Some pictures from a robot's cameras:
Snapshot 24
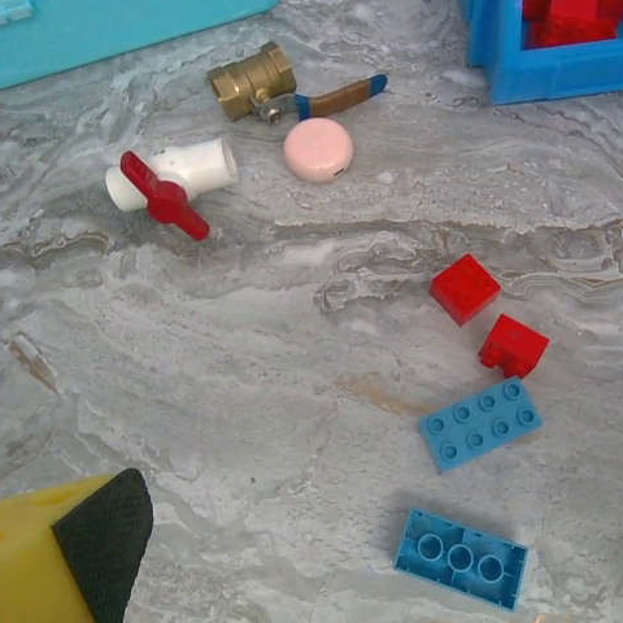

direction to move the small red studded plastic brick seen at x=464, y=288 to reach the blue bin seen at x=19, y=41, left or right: left
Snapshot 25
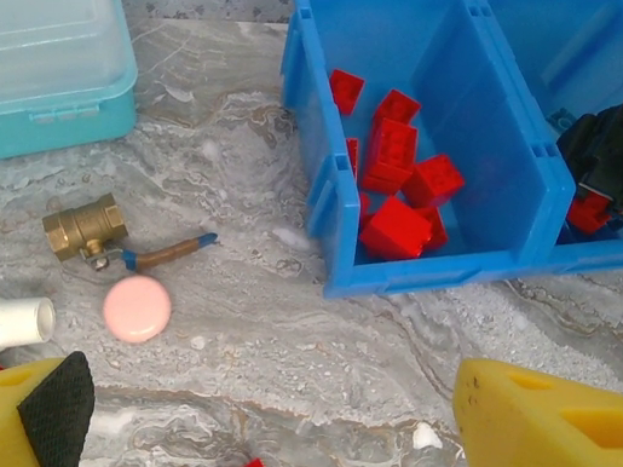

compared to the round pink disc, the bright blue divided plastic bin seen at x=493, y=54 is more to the right in this shot.
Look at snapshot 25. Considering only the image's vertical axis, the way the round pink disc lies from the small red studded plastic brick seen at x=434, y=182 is down.
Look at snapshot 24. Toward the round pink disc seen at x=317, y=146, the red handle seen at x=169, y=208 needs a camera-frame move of 8.7 centimeters to the right, 5.2 centimeters up and 4.1 centimeters forward.
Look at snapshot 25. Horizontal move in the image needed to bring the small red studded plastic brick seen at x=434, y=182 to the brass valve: left.
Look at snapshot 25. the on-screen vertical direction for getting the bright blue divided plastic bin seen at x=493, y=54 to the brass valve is down
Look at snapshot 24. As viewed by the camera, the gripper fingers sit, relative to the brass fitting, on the right.
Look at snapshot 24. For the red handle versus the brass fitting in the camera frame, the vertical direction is down.
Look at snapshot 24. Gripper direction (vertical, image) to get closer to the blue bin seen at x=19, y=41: up.
